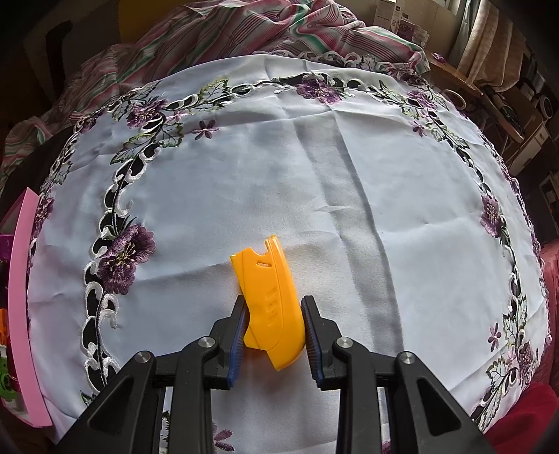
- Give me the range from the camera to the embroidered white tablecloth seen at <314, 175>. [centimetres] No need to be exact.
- Approx. 17 centimetres
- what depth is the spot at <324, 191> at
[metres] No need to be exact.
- Approx. 0.16 metres
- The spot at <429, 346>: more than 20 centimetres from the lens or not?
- Nope
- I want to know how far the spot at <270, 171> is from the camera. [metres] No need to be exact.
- Approx. 0.17 metres
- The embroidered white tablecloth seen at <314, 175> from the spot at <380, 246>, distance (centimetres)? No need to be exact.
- Approx. 8 centimetres
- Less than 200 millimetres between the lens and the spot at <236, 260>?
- Yep
